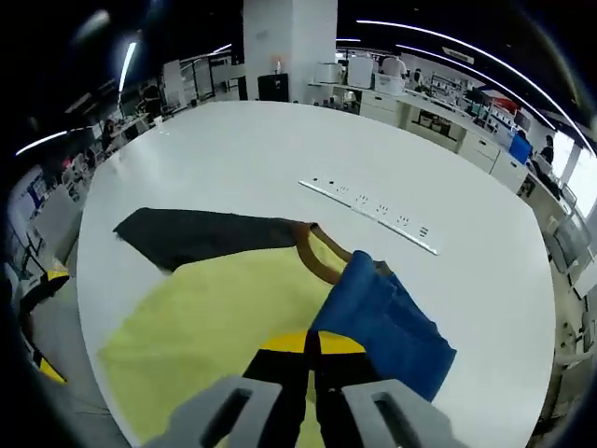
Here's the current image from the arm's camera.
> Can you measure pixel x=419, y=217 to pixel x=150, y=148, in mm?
1087 mm
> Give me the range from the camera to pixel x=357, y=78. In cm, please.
155.1 cm
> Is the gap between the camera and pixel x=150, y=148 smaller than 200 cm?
Yes
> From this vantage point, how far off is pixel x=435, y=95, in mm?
3077 mm
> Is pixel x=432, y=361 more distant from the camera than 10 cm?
Yes
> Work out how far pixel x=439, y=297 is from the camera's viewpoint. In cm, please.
23.1 cm
